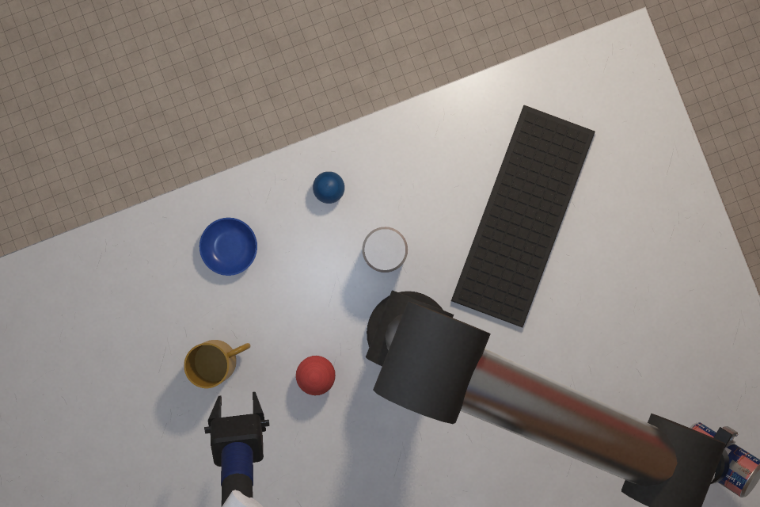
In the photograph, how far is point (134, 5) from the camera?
8.939 ft

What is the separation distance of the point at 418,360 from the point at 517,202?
2.049ft

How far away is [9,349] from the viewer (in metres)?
1.771

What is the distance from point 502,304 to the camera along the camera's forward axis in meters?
1.758

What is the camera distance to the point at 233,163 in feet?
8.913

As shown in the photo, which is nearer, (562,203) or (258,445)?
(258,445)

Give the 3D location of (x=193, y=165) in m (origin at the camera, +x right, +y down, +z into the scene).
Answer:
(-0.491, -0.230, 2.717)

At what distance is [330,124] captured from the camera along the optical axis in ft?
8.918

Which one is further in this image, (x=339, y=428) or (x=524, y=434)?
(x=339, y=428)

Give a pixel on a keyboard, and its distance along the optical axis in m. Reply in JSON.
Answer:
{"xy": [522, 215], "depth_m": 1.761}

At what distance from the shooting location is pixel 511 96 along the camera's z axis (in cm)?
177.8

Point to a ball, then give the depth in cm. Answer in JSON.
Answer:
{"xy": [328, 187], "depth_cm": 172.1}

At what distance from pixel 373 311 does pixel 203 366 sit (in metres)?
0.308

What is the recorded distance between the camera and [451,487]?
1766 mm

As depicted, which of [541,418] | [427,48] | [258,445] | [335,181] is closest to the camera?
[541,418]

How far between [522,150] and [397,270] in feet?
0.975

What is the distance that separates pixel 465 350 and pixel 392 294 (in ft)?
1.495

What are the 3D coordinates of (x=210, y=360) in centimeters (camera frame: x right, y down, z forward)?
(-28.9, 18.4, 176.7)

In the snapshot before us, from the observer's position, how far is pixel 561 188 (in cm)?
175.8
